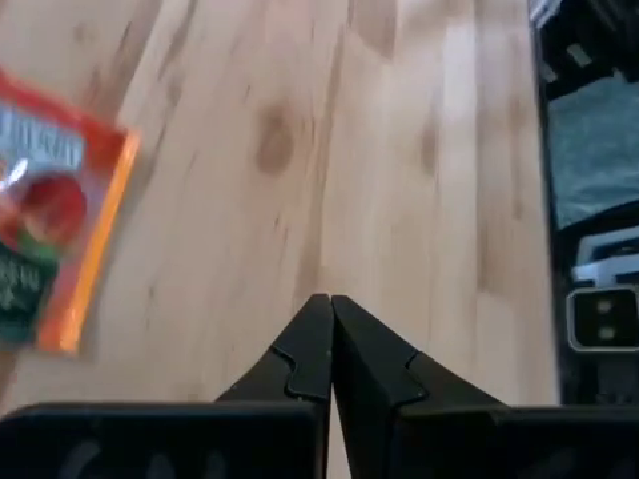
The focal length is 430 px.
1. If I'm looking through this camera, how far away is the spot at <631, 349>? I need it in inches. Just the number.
11.1
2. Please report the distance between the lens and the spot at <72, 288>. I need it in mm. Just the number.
127
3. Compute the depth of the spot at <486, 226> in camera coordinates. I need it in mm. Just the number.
295
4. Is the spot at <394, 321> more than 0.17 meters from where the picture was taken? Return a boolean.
true
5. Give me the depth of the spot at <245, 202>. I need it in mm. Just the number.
178
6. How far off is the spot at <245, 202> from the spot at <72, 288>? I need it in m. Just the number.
0.074
